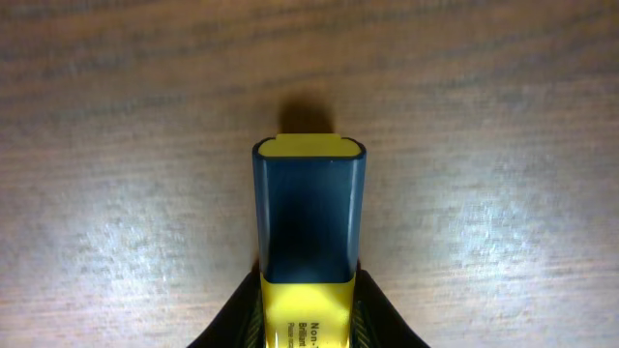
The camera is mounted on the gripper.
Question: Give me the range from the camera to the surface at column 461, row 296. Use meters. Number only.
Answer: 0.102

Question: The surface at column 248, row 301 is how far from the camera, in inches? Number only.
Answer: 2.9

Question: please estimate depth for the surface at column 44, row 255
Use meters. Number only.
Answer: 0.092

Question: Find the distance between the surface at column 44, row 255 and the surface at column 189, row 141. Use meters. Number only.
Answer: 0.059

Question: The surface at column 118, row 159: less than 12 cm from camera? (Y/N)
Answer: Y

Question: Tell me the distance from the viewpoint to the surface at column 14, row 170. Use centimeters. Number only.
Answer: 8.1

